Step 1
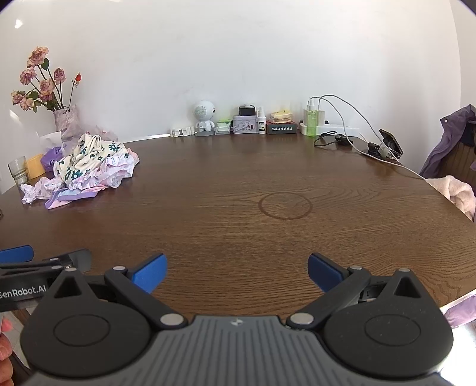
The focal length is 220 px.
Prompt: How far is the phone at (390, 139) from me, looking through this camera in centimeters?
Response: 47.3 centimeters.

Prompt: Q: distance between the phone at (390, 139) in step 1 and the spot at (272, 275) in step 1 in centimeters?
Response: 51.4 centimeters.

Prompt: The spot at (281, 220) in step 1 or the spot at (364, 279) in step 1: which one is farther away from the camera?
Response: The spot at (281, 220) in step 1.

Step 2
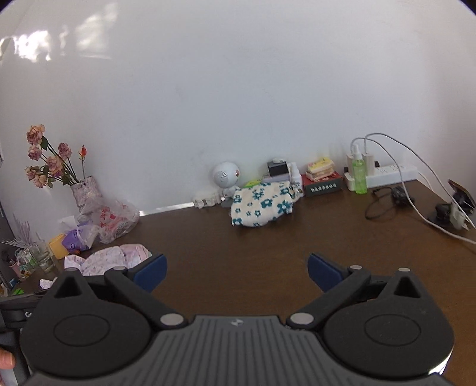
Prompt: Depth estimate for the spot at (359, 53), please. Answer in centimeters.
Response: 46.8 centimeters.

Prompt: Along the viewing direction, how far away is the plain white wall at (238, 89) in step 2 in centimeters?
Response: 60.7 centimeters.

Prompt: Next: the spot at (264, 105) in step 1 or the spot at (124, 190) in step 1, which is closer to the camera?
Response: The spot at (124, 190) in step 1.

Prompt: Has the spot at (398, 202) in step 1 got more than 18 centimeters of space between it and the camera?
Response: Yes.

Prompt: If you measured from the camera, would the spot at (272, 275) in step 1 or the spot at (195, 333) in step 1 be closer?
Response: The spot at (195, 333) in step 1.

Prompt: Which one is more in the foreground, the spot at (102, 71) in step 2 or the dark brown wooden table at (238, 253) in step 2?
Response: The dark brown wooden table at (238, 253) in step 2.

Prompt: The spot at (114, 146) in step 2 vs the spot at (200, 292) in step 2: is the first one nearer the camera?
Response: No.

